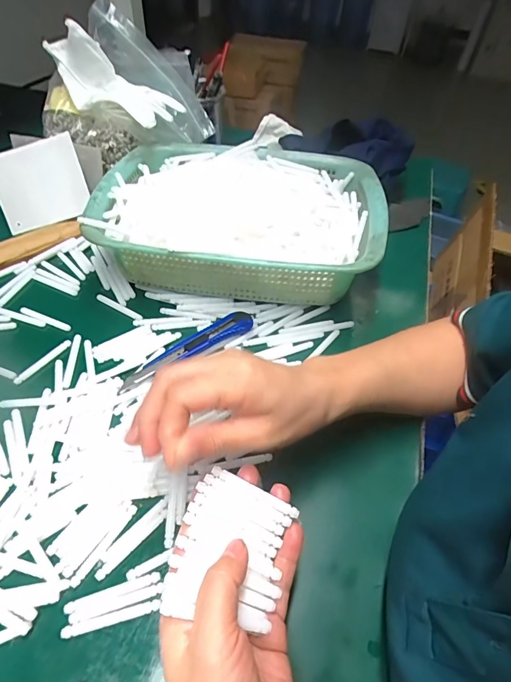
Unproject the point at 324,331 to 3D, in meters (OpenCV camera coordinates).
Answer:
(0.071, -0.009, 0.415)

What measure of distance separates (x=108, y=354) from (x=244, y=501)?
207mm

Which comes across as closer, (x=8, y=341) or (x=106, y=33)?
(x=8, y=341)

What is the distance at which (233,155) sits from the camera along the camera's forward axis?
484mm

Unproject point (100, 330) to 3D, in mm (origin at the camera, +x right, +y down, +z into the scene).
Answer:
(-154, -10, 403)

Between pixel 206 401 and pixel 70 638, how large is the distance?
0.169 m

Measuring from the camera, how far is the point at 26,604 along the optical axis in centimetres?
25.3

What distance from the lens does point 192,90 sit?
52.4cm

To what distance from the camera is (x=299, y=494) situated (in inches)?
12.39

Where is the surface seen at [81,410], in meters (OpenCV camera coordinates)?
(-0.146, 0.058, 0.341)

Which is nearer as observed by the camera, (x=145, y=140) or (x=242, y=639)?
(x=242, y=639)

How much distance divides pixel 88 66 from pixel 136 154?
126 mm

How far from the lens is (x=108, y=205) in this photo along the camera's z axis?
41.9 centimetres

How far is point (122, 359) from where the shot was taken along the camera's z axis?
0.382m

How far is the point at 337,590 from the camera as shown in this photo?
0.271 meters

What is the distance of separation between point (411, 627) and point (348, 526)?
0.086m

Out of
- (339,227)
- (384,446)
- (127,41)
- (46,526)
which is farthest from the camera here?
(127,41)

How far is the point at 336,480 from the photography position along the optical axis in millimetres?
327

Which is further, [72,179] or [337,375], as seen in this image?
[72,179]

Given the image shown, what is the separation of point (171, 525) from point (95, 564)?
2.12 inches

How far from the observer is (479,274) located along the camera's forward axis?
2.090 ft

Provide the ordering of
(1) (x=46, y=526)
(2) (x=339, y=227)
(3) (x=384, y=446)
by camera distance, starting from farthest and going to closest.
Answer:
1. (2) (x=339, y=227)
2. (3) (x=384, y=446)
3. (1) (x=46, y=526)

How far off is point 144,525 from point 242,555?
0.100m
